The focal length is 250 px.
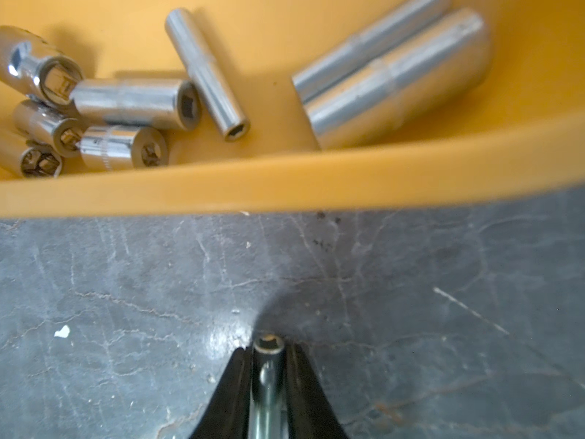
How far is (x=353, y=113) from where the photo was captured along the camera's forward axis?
72 mm

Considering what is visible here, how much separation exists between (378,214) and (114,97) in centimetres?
10.5

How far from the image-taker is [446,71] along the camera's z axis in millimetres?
69

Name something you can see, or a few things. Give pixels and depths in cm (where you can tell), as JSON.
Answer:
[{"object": "slim silver socket", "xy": [267, 357], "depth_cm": 8.5}, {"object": "deep yellow-orange plastic storage box", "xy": [266, 190]}]

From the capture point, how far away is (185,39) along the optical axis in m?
0.085

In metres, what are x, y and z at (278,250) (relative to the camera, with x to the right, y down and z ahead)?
(-0.006, 0.011, 0.097)

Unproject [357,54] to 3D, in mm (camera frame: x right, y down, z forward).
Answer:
(19, -47, 77)

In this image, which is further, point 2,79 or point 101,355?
point 101,355

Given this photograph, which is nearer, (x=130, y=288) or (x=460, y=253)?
(x=460, y=253)

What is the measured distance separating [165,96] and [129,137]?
0.019 meters

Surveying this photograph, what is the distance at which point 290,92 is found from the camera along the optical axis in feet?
0.295

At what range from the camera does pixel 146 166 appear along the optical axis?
89 mm

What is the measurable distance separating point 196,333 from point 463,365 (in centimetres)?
10.1

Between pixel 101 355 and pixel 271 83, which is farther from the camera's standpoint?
pixel 101 355

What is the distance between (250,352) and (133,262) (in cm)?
6.8

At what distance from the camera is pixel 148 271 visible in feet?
0.354

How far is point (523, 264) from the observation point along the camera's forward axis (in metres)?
0.084

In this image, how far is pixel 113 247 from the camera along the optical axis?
11.1 centimetres
